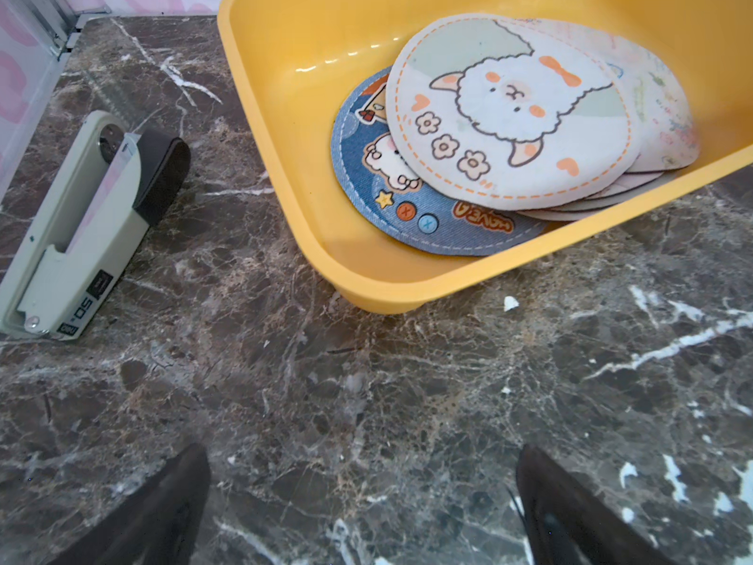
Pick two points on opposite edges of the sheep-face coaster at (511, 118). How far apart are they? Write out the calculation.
Actual size ≈ 17.3 cm
Edges: (389, 85), (634, 146)
Apparent size = √((634 - 389)² + (146 - 85)²) = 252 px
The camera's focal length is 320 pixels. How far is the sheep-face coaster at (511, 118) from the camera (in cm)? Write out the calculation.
Distance = focal length × actual size / apparent size = 320 × 17.3 / 252 = 22.0 cm
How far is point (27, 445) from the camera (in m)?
0.178
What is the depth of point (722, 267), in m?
0.214
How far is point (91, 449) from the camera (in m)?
0.177
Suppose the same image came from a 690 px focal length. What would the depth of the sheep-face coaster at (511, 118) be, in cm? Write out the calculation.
Distance = focal length × actual size / apparent size = 690 × 17.3 / 252 = 47.4 cm
